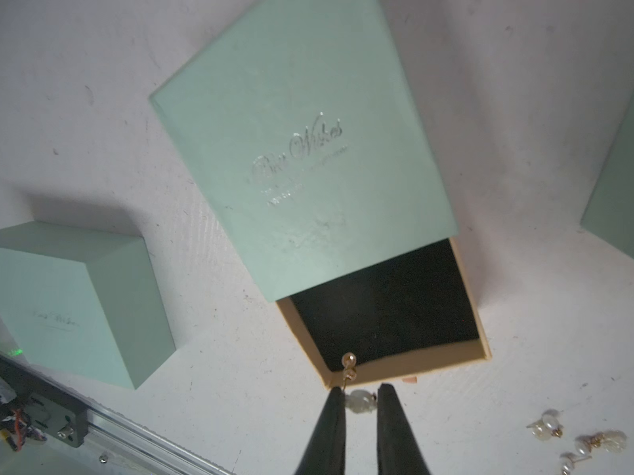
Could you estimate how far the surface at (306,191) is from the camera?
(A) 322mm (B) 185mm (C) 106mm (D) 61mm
C
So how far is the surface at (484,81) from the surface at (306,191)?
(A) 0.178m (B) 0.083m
B
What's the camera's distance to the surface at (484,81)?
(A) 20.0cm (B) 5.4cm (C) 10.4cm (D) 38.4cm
C
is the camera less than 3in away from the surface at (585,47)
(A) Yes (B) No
B
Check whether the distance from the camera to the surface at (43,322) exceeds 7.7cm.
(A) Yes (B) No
A
